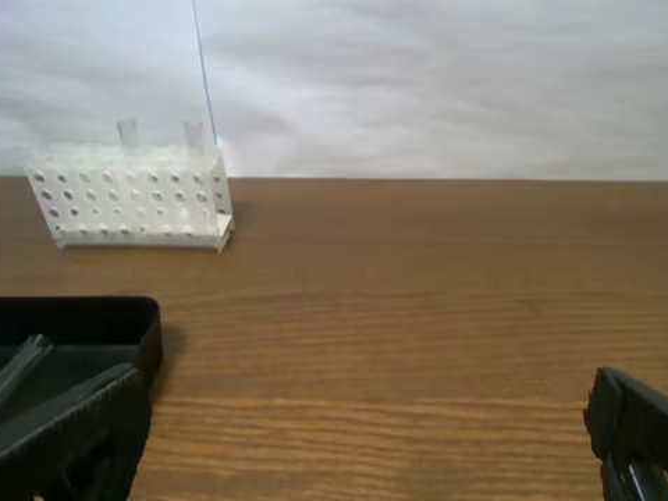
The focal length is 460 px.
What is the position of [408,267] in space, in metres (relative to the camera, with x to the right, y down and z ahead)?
(0.075, 0.017, 0.449)

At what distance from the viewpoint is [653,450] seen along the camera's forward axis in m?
0.07

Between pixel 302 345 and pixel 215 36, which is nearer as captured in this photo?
pixel 302 345

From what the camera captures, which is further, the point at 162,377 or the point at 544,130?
the point at 544,130

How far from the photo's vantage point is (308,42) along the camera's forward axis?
0.55 m

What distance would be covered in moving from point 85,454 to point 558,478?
268 millimetres

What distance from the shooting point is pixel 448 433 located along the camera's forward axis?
11.35 inches

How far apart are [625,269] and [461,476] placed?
29.8 cm

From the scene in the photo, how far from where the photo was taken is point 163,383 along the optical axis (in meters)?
0.34

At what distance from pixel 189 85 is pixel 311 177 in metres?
0.19

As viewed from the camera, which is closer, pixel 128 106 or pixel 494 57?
pixel 494 57

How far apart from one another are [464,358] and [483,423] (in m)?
0.06

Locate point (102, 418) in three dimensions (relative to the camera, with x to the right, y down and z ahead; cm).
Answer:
(-4.2, 3.1, 8.6)

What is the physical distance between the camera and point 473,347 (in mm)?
353

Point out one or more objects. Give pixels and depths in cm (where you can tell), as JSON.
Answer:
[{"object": "white wall", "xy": [482, 84], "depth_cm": 56.2}, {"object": "rack", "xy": [132, 199], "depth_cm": 47.2}, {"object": "tray", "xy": [132, 334]}]

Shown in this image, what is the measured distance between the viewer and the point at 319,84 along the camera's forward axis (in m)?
0.58

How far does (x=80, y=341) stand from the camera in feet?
1.20

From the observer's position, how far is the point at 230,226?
515 millimetres
